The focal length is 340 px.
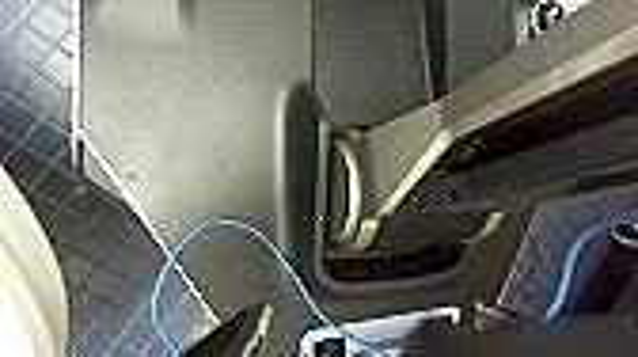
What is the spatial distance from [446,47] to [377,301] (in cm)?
34.0

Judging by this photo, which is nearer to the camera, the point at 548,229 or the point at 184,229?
the point at 184,229

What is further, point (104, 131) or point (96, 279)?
point (96, 279)

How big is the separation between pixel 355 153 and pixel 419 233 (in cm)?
10.2

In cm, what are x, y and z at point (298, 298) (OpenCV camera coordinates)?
(-1.8, 12.1, 37.4)

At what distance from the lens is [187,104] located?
33.6cm

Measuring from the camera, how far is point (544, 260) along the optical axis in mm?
1007

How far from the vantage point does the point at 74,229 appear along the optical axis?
0.575 meters

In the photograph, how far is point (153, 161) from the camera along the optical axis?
1.059 feet

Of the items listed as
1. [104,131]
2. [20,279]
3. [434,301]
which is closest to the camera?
[20,279]

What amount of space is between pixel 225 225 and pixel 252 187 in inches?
1.85

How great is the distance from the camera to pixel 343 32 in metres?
0.433

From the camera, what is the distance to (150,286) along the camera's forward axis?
626mm

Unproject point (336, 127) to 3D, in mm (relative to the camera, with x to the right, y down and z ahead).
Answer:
(27, -75, 422)

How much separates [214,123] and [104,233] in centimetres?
39.1

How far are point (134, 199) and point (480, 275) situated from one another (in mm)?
432

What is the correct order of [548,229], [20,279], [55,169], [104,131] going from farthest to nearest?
[548,229] > [55,169] > [104,131] > [20,279]

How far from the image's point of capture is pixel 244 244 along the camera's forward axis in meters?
0.352

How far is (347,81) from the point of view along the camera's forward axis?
42.9 cm

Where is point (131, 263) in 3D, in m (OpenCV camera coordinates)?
(-0.331, 0.137, 0.612)

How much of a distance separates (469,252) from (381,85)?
0.788ft

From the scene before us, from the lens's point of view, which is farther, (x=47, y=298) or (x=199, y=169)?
(x=199, y=169)

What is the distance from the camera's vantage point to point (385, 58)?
45.1 centimetres
